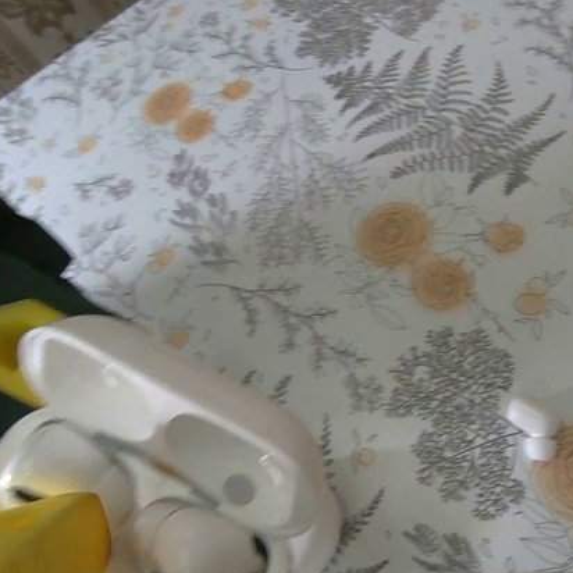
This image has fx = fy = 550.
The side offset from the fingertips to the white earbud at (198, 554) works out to 2.5 centimeters left.
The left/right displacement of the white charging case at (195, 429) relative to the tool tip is 2.6 centimeters left.
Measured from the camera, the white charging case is 8.8 centimeters away.
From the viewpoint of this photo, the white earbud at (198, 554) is 8.5 centimeters away.
